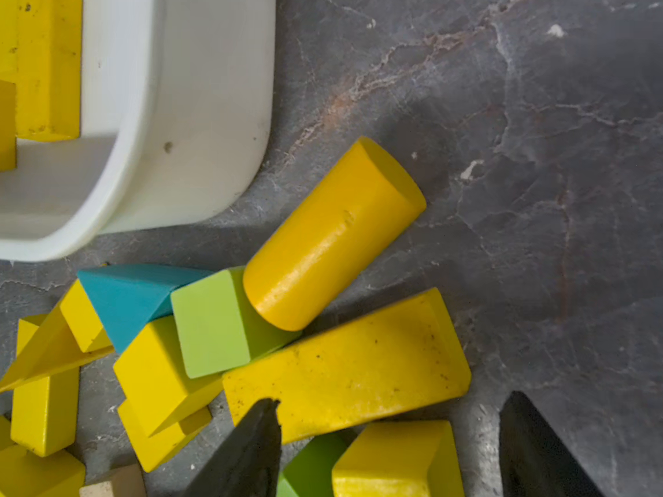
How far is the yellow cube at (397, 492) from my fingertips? The yellow cube at (397, 492) is 2.4 centimetres away.
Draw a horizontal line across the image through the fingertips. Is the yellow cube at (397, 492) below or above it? The yellow cube at (397, 492) appears below the fingertips in the image.
